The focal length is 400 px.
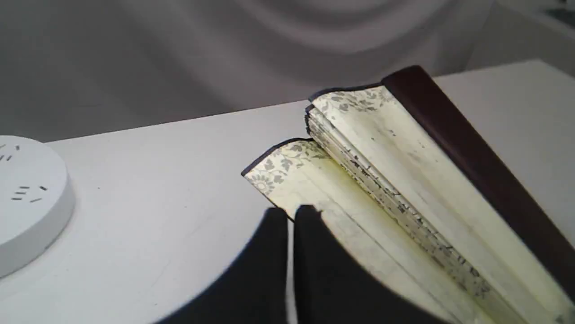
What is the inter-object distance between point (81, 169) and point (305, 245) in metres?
0.360

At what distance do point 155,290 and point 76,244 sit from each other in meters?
0.080

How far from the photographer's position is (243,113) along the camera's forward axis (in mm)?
486

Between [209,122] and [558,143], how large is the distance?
42.7 centimetres

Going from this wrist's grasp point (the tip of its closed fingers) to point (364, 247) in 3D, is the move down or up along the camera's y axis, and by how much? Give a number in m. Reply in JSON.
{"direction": "down", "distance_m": 0.030}

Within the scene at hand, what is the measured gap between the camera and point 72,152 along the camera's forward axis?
40.9 centimetres

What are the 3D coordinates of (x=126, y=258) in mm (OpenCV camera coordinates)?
(-123, 94, 319)

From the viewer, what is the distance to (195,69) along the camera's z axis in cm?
85.8

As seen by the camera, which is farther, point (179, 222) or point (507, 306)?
point (179, 222)

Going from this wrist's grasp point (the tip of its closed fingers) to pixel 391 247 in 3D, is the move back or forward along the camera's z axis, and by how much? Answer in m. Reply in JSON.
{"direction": "forward", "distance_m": 0.100}

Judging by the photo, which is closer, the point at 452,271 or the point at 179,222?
the point at 452,271

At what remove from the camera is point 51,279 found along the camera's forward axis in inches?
11.76

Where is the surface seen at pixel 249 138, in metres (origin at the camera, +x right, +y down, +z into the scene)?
(-0.038, 0.000, 0.449)

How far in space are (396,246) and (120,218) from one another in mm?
239

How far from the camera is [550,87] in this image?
2.019 ft

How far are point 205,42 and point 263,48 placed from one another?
0.127 m

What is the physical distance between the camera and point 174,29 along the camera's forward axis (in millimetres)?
781

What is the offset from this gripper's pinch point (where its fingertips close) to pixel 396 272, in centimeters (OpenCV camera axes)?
(5.8, 4.0, 9.1)

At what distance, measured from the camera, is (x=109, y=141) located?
427 mm

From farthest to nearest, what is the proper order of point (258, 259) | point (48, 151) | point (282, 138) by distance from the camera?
point (282, 138) → point (48, 151) → point (258, 259)

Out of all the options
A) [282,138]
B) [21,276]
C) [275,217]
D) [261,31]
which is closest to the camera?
[275,217]

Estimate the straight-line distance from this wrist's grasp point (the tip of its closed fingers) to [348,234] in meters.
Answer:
0.115

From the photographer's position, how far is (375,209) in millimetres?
236

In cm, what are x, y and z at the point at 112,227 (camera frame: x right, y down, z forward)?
(-14.3, 7.4, 34.2)

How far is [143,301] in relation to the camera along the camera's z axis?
29.2 cm

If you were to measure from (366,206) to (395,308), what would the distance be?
17.6 centimetres
